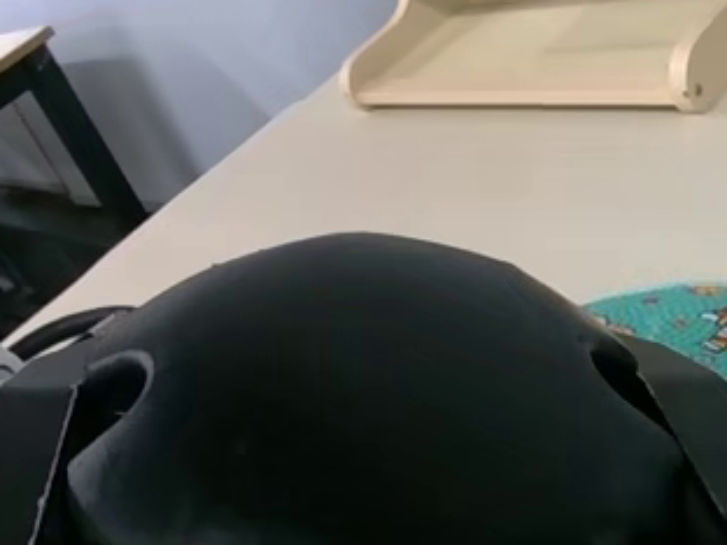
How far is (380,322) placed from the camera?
0.229ft

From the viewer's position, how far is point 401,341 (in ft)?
0.226

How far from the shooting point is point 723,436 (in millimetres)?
74

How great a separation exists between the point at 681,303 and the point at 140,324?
0.176 m

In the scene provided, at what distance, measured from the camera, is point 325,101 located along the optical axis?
81.5cm

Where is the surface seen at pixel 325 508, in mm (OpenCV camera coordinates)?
(-3, 16, 60)

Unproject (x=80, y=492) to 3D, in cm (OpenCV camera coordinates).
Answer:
(-2.1, 1.6, 6.3)

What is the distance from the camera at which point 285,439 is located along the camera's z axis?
0.062m

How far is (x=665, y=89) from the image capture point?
1.841ft

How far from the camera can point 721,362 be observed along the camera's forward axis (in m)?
0.201

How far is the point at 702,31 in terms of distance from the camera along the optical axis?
55.0 cm

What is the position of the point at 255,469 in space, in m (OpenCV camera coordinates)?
(-0.008, 0.013, 0.061)

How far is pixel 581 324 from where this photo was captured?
0.081 metres
